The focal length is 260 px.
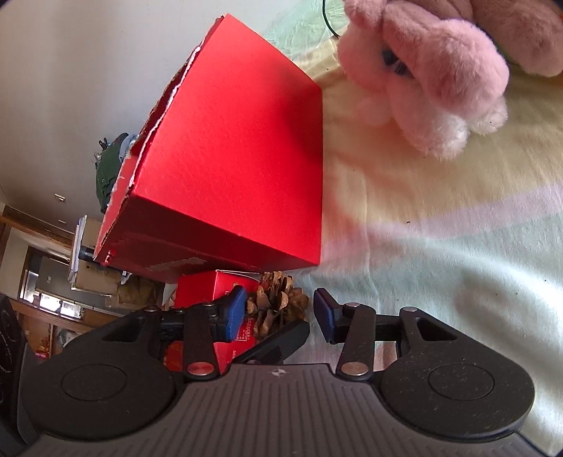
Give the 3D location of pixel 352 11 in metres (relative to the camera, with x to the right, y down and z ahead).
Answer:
(0.038, -0.113, 0.098)

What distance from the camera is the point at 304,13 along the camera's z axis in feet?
1.306

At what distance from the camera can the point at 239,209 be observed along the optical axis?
144mm

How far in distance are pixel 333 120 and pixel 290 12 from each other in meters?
0.469

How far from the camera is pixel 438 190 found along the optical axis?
13.1 cm

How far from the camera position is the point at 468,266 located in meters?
0.105

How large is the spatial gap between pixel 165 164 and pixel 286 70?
0.530ft

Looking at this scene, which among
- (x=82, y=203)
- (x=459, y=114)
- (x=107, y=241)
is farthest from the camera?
(x=82, y=203)

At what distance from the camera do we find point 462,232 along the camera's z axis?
0.372 ft

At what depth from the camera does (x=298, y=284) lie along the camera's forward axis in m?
0.186

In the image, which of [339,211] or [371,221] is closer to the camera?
[371,221]

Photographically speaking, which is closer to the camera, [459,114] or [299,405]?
[299,405]

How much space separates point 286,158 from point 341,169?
0.045 meters

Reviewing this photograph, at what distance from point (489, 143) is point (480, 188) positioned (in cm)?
3.1

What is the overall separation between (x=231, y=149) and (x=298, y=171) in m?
0.058

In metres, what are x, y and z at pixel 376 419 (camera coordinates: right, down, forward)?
(0.019, 0.038, 0.040)

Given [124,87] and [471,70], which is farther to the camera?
[124,87]

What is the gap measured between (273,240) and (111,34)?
2.553 feet

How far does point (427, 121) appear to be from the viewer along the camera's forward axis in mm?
110

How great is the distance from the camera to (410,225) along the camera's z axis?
0.455ft

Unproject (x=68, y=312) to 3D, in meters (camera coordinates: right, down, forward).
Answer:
(-3.175, 1.263, 2.852)

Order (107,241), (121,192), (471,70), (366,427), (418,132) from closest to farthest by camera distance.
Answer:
1. (366,427)
2. (471,70)
3. (418,132)
4. (107,241)
5. (121,192)

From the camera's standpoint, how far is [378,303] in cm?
13.7
